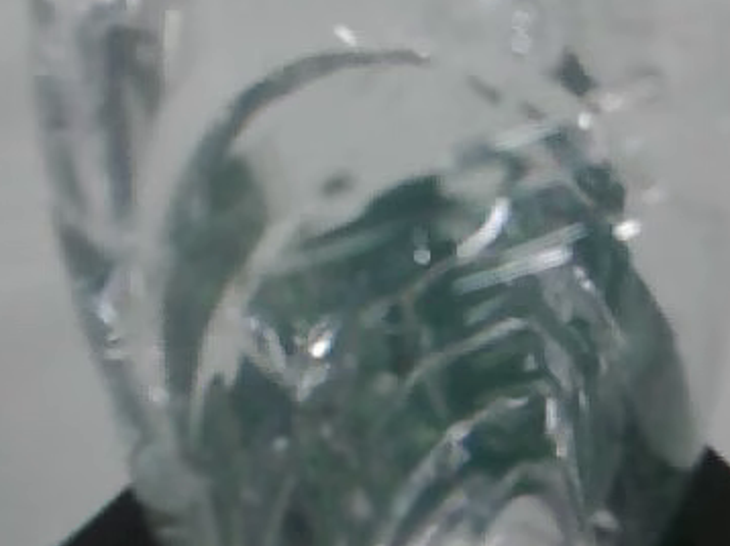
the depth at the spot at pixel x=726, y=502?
The depth is 8.8 cm.
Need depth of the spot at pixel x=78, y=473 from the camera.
Depth: 30.7 cm.
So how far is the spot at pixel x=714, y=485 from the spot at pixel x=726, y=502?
That's roughly 0.4 cm.
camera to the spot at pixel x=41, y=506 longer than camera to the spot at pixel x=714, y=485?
Yes
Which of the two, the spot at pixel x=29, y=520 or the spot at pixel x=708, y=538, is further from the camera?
Farther: the spot at pixel x=29, y=520
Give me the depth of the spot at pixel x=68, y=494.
I'd say 30.4 cm.
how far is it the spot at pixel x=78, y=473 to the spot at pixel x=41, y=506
Somewhere around 1.4 cm.
